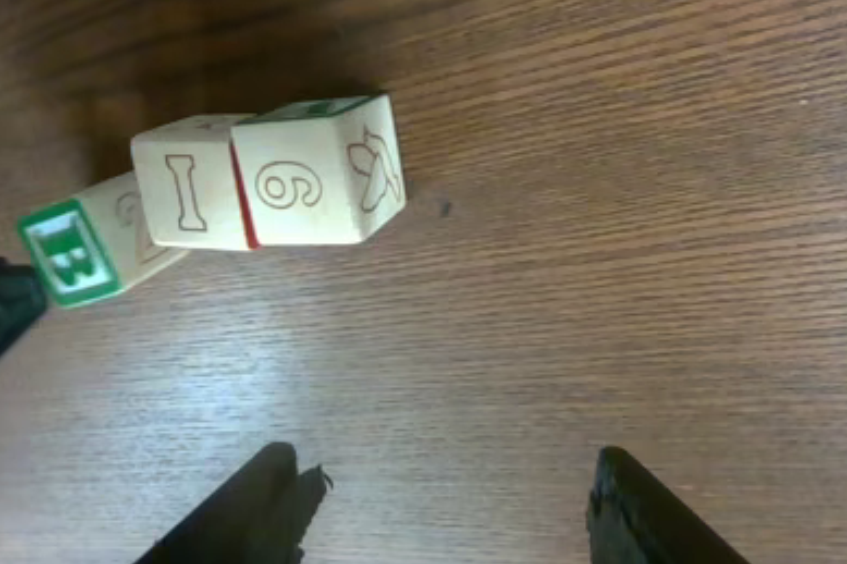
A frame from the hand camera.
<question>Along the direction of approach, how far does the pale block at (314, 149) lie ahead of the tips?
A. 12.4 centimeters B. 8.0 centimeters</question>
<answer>B.</answer>
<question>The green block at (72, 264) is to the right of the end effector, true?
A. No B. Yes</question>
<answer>A.</answer>
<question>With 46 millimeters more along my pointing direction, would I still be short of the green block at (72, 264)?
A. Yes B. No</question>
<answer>A.</answer>
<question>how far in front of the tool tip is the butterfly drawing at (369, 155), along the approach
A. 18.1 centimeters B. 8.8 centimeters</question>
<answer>B.</answer>
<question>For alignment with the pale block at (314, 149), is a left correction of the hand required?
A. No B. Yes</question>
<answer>B.</answer>
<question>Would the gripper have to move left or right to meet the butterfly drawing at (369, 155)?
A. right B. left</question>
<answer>B.</answer>
